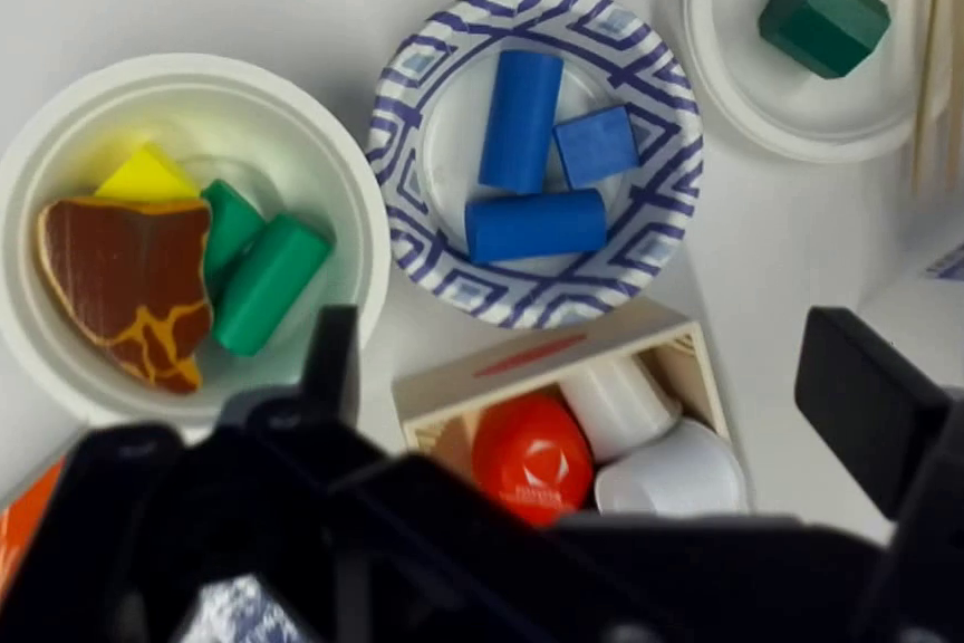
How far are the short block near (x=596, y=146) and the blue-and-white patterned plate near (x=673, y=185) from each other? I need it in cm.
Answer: 4.0 cm
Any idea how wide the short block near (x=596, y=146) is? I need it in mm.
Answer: 36 mm
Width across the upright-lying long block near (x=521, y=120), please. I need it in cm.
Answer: 3.0 cm
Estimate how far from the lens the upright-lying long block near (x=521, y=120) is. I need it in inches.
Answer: 14.7 in
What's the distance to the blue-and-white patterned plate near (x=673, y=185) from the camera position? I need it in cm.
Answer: 38.2 cm
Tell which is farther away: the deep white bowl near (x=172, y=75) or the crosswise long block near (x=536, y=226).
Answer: the crosswise long block
